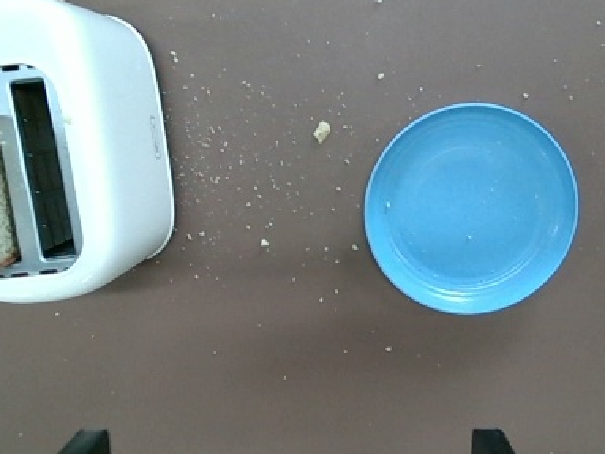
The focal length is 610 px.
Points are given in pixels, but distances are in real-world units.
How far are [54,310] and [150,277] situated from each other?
107 mm

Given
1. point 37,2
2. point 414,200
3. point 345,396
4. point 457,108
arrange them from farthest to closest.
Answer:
point 345,396 > point 414,200 > point 457,108 > point 37,2

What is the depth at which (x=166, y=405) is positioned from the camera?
2.107 ft

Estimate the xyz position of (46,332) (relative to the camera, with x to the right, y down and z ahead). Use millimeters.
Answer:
(-260, 107, 637)

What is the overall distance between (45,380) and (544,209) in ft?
1.735

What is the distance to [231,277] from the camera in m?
0.611

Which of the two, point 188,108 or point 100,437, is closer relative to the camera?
point 100,437

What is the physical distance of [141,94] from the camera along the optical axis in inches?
20.64

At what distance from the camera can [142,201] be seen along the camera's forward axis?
1.656 feet

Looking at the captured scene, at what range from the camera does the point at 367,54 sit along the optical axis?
1.838 feet

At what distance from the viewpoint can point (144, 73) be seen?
0.540 meters

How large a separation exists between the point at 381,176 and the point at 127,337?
0.998 feet

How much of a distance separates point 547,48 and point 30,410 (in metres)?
0.630

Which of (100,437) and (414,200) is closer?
(100,437)

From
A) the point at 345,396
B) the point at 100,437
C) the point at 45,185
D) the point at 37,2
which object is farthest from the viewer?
the point at 345,396

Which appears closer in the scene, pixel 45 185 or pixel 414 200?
pixel 45 185

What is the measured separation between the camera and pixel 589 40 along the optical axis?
0.542 m

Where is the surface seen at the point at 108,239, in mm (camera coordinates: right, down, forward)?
(-140, 9, 450)

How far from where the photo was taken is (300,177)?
0.587 metres

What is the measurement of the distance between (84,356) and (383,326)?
0.306m

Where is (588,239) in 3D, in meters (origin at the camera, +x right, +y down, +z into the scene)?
(0.276, 0.012, 0.576)

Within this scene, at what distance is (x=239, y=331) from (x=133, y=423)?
6.01 inches

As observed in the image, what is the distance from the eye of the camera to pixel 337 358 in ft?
2.028
